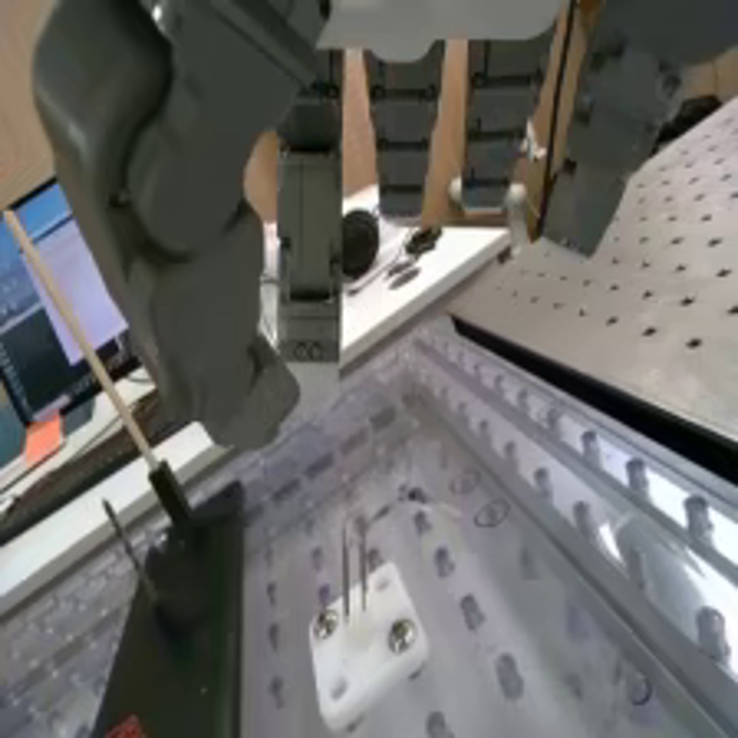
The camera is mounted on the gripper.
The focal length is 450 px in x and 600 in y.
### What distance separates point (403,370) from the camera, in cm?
Roughly 34.7 centimetres.

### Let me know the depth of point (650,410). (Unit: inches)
Its depth is about 7.7 inches.

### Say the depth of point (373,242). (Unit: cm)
96.2 centimetres or so.

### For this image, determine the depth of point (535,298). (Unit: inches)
Close to 13.1 inches.

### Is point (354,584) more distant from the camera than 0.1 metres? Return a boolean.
True

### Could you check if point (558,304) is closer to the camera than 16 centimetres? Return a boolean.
False

